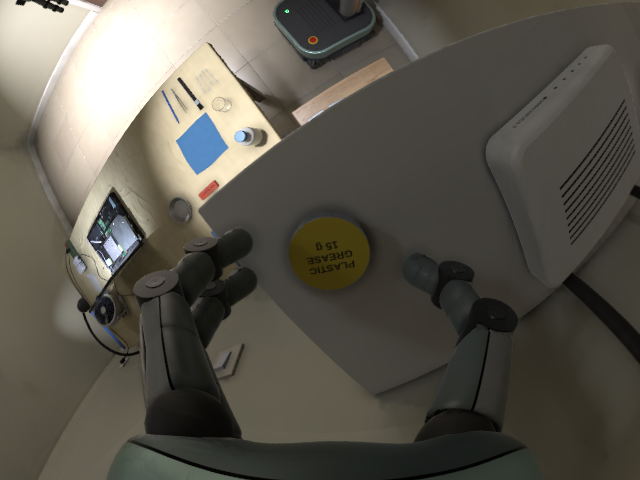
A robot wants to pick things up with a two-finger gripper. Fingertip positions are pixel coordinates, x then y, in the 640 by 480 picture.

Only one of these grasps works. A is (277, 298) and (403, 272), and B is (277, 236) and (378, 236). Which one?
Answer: B

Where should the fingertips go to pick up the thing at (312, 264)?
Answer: [[273, 246], [383, 247]]

